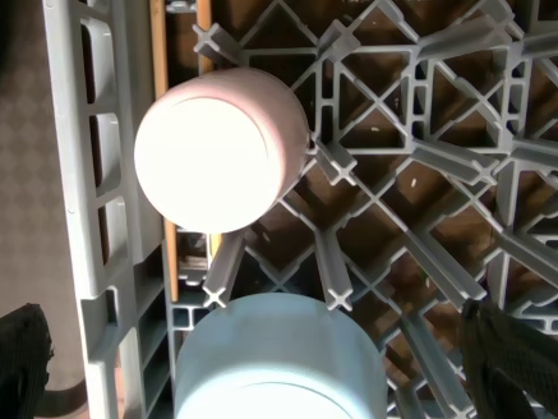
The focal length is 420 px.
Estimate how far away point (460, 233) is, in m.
0.252
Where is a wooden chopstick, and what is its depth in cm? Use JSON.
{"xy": [202, 5], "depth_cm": 21.9}
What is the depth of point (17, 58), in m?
0.258
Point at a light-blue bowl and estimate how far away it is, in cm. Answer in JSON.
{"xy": [275, 355], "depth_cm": 18.7}
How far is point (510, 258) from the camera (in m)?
0.248
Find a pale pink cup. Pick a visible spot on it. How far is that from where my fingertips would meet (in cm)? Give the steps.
Where the fingertips would meet: at (244, 339), depth ≈ 9.5 cm
Pale pink cup: at (217, 148), depth ≈ 14.7 cm
Forward = object depth - fingertip depth = 14.7 - 9.5 = 5.2 cm
Right of the fingertips ≈ -1.0 cm
Down from the fingertips ≈ -4.8 cm
Straight-line distance = sqrt(forward^2 + right^2 + down^2) = sqrt(5.2^2 + (-1.0)^2 + (-4.8)^2) = 7.1 cm
